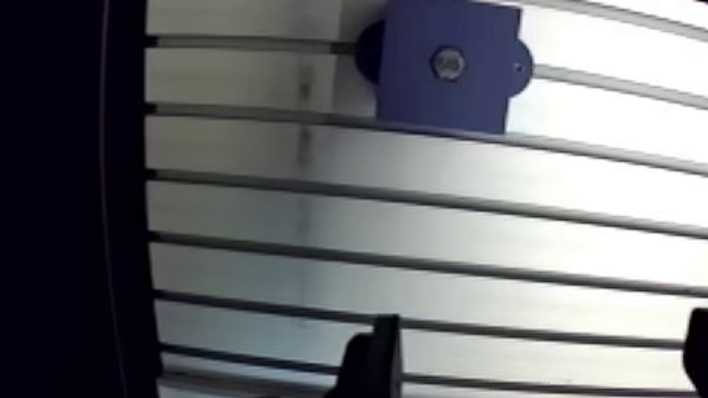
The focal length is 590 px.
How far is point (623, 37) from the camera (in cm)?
37.7
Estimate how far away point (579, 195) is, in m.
0.42
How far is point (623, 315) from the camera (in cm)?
45.9
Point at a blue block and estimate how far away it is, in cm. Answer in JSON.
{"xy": [407, 93], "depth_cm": 32.2}
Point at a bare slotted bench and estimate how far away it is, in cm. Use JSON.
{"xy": [563, 241], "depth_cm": 43.3}
